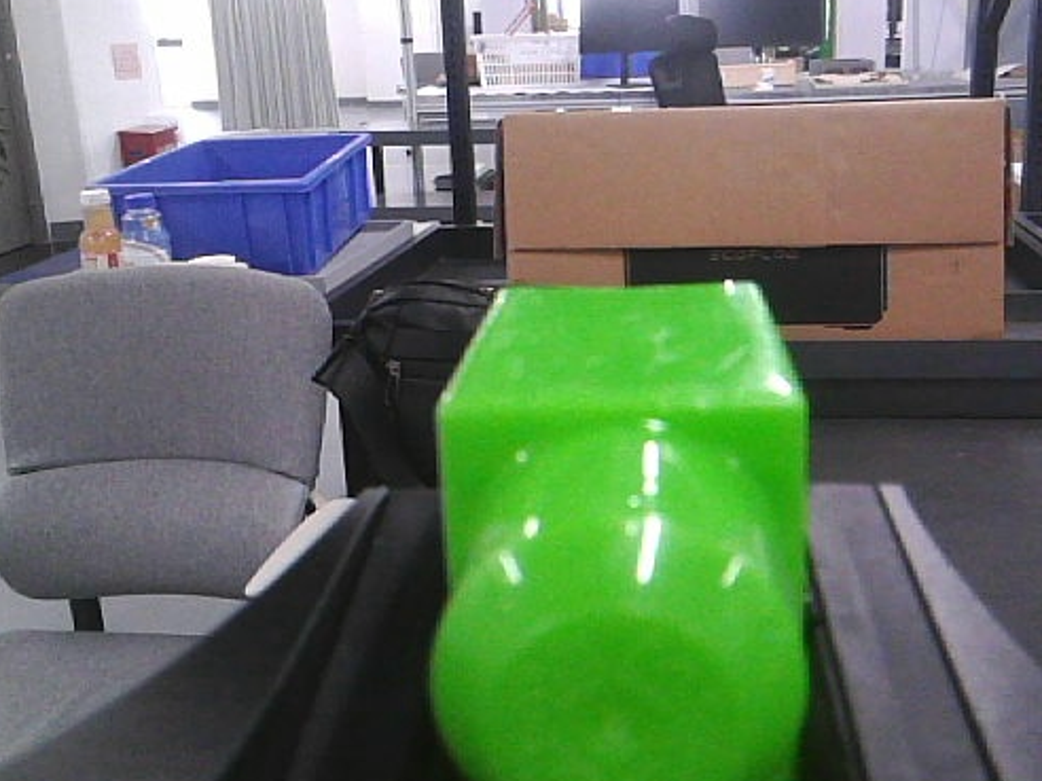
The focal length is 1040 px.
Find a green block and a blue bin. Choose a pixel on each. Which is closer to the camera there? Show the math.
Green block: pixel (621, 665), depth ≈ 7.3 cm
Blue bin: pixel (267, 200), depth ≈ 145.9 cm
Depths: 7.3 < 145.9
Closer: green block
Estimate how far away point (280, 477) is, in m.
1.202
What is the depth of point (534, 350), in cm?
9.6
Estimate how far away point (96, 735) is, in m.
0.071
